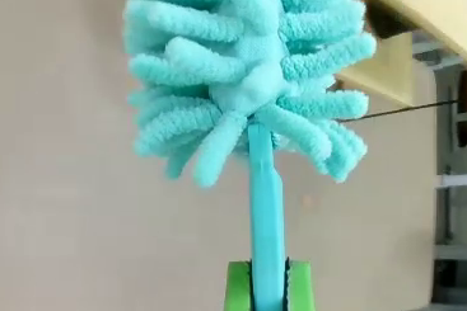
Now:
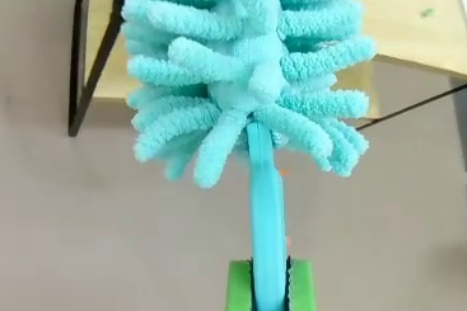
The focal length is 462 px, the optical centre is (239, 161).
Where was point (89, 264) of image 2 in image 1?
[144, 193]
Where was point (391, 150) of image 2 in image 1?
[387, 138]
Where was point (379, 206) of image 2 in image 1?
[374, 185]
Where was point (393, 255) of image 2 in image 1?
[379, 230]
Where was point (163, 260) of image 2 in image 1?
[208, 200]
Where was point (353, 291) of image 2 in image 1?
[347, 255]
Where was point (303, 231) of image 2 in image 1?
[318, 194]
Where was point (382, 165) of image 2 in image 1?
[380, 150]
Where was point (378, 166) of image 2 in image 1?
[377, 150]
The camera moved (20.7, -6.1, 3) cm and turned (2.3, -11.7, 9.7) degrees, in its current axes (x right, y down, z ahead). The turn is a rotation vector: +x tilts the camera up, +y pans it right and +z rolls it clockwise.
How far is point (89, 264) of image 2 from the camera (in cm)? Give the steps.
Same point in image 1: (144, 193)
Lens distortion: too large to triangulate
Estimated depth ~ 58.0 cm
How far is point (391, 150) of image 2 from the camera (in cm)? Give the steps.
Same point in image 1: (387, 138)
Lens distortion: too large to triangulate
Estimated depth ~ 84.6 cm
